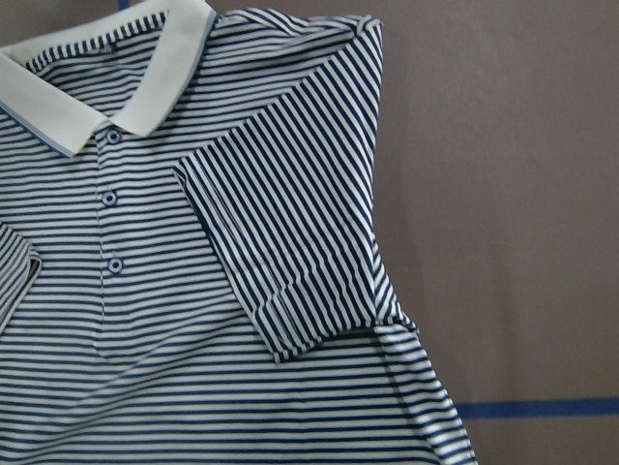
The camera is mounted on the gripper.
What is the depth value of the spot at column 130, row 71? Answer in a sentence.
The spot at column 130, row 71 lies at roughly 12.9 inches from the camera.
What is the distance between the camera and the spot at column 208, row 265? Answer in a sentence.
The depth of the spot at column 208, row 265 is 11.6 inches.
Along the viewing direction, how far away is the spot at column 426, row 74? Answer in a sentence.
By my estimate, the spot at column 426, row 74 is 11.5 inches from the camera.
